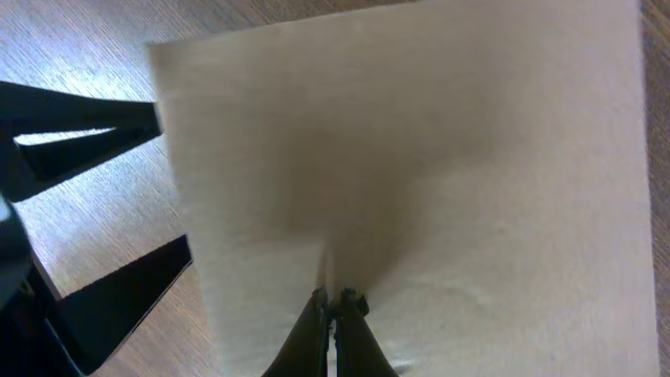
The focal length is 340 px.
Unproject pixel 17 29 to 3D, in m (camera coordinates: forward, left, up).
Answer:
(0.251, 0.234, 0.117)

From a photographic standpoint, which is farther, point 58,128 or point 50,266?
point 50,266

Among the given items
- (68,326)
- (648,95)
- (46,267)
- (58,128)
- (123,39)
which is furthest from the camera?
(46,267)

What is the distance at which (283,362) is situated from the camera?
6.0cm

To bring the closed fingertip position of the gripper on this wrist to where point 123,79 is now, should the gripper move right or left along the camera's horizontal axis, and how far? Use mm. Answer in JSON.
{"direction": "left", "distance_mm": 149}

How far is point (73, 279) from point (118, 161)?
11.1 cm

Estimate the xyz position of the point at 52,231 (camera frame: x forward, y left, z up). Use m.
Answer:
(0.272, 0.226, -0.036)

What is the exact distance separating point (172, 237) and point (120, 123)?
0.136m

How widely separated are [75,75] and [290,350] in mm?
280

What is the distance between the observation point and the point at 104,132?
5.98 inches

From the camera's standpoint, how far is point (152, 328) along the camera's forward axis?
0.882ft

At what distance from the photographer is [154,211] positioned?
25.2 cm

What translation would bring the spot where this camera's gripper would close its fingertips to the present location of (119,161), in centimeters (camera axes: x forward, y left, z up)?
(15.6, 15.7, 5.4)

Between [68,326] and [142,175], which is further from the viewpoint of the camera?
[142,175]

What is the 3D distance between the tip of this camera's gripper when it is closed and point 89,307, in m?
0.073

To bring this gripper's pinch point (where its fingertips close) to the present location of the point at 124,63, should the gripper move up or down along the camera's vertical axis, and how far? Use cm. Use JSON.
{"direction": "up", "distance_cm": 12.3}

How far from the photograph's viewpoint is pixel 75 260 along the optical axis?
0.894ft

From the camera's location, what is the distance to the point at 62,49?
0.807ft

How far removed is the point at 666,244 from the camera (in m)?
0.193

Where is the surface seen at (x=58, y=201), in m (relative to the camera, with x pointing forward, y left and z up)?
(0.266, 0.217, -0.011)

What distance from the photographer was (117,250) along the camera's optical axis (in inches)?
10.37

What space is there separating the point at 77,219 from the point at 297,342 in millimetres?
278

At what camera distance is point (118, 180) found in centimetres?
25.3

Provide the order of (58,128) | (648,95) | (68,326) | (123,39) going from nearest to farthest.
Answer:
(68,326), (58,128), (648,95), (123,39)

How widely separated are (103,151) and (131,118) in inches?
1.05

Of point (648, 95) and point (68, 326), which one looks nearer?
point (68, 326)

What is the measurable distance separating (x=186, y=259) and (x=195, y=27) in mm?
170
